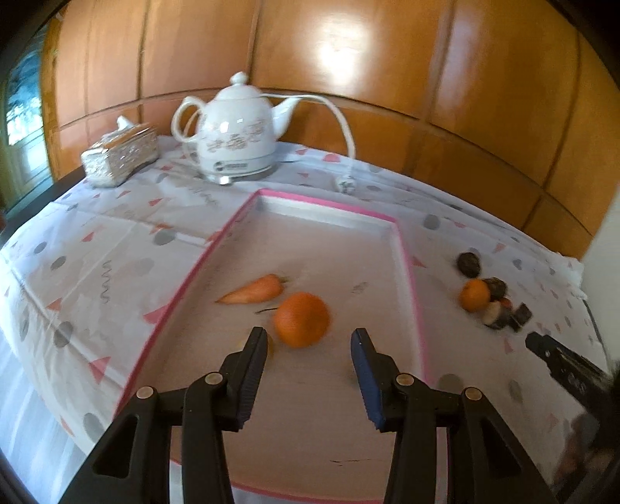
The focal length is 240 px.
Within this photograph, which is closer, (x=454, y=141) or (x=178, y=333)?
(x=178, y=333)

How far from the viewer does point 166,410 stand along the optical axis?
0.195ft

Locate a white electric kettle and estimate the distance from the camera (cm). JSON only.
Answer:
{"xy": [236, 132], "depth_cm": 31.8}

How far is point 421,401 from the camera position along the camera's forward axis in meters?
0.063

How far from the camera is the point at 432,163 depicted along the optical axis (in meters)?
0.438

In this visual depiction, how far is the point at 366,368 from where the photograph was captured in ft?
0.289

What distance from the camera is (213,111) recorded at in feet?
0.995

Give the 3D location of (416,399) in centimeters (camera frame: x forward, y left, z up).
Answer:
(6.4, -3.6, -4.3)

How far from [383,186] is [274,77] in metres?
0.337

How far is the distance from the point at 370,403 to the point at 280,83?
0.553 metres

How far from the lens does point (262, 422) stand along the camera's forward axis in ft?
0.424

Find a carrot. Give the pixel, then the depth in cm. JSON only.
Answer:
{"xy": [255, 290], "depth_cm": 19.2}

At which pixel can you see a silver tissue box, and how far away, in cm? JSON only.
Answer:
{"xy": [120, 155], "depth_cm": 32.8}

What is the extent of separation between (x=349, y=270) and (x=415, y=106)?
0.398m

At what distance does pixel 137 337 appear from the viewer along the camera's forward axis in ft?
0.507

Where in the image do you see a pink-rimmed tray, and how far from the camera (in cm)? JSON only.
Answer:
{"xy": [368, 258], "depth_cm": 26.5}

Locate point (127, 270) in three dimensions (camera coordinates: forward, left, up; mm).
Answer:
(205, 197, -1)

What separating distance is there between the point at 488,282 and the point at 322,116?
437 millimetres

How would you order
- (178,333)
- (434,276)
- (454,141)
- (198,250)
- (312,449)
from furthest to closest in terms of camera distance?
(454,141) → (434,276) → (198,250) → (178,333) → (312,449)

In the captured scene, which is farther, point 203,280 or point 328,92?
point 328,92

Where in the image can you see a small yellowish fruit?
[270,347]

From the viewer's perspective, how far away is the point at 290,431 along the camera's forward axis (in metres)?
0.127
